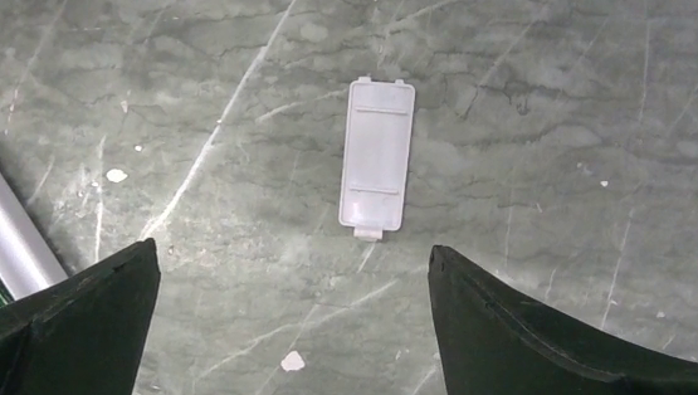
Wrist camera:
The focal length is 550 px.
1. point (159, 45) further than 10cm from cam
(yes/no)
Yes
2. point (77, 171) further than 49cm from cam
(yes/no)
No
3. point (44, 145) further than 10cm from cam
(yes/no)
Yes
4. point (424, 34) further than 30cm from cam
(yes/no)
No
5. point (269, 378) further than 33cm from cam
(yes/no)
No
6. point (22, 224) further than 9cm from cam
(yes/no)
Yes
